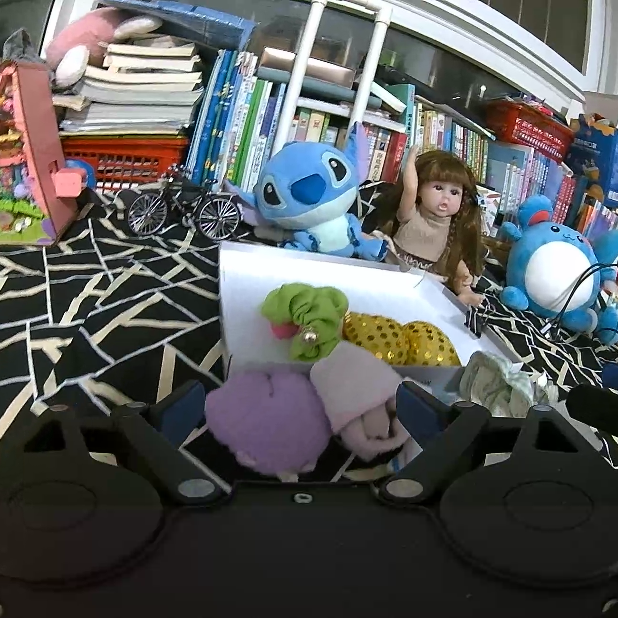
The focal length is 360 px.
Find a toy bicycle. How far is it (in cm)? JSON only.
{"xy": [184, 207], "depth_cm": 51.2}
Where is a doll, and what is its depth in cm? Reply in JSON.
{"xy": [436, 214], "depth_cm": 52.4}
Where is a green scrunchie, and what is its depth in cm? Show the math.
Location: (305, 316)
Edge pixels: (266, 318), (342, 327)
Span in pixels = √((342 - 266)² + (327 - 318)²) = 77 px
Actual span ≈ 6.6 cm
Distance from the camera = focal length · actual span / span in pixels = 360 · 6.6 / 77 = 30.9 cm
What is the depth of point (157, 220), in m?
0.488
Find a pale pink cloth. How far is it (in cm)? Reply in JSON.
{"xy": [357, 400], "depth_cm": 19.3}
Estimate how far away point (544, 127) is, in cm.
61.1
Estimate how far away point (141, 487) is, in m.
0.054
